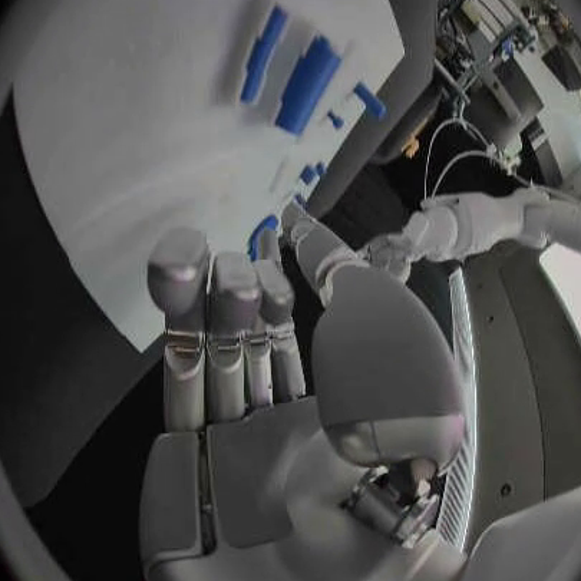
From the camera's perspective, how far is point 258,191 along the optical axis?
0.22 metres

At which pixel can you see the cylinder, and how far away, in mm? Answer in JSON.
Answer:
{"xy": [310, 86], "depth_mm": 101}

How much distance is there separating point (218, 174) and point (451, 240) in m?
0.42

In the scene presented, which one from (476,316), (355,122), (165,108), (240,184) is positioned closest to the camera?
(165,108)

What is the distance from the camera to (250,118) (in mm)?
125

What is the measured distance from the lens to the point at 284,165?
0.22 m

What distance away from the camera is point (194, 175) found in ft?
0.42

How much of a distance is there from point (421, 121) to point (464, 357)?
6.591 ft

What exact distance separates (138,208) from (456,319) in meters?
3.07

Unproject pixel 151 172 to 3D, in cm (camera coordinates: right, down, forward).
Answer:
(-8.9, -5.8, 9.5)

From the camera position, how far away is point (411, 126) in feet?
3.20

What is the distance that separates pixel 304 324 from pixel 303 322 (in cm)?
1.4

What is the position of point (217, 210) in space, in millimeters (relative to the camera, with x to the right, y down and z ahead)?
(-76, -66, 184)

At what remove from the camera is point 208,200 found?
0.16 meters

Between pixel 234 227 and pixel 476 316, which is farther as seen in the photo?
pixel 476 316

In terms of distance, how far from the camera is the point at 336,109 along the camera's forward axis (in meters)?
0.19

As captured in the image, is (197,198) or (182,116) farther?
(197,198)

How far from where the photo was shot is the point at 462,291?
2.20m
